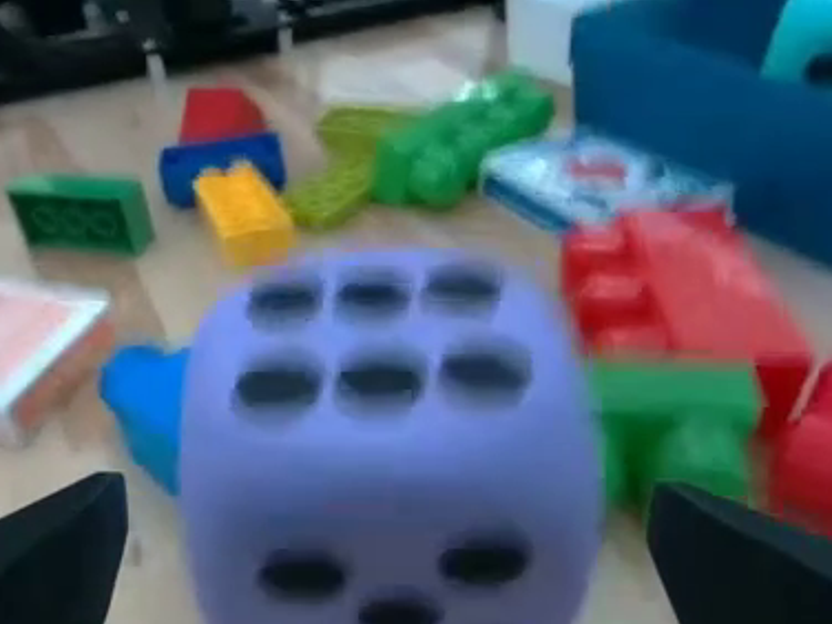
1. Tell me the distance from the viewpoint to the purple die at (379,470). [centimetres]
10.5 cm.
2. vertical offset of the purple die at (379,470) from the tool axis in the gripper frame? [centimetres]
0.7 cm up.
